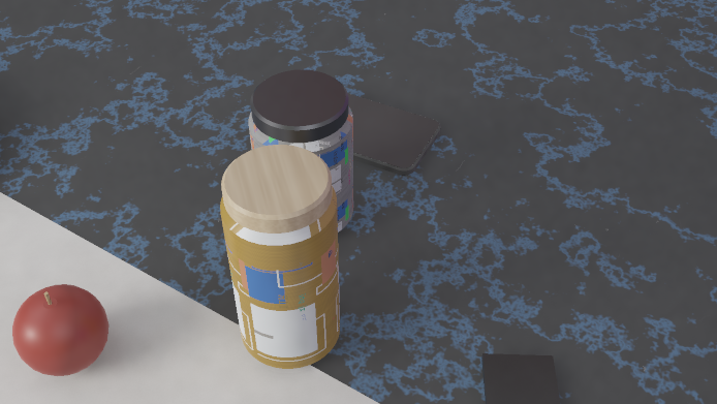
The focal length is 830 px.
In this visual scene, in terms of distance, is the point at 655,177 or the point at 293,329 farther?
the point at 655,177

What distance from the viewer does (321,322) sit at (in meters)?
0.541

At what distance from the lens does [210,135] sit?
0.747 meters

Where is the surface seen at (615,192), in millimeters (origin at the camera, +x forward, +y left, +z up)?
(694, -213, 8)

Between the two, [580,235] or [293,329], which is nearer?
[293,329]

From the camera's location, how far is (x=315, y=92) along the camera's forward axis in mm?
598

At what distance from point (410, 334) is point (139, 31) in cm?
47.2

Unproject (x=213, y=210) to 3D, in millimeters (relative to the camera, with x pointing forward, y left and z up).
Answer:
(679, 119, -7)

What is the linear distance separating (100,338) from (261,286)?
12.8 cm

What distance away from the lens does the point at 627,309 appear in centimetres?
60.6

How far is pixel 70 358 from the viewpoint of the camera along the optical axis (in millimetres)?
533

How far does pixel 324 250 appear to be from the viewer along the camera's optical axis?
1.633 feet

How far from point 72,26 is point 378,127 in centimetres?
36.7

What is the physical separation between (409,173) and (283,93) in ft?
0.510

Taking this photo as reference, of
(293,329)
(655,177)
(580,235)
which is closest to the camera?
(293,329)

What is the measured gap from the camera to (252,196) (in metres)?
0.474

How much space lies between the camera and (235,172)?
1.606ft
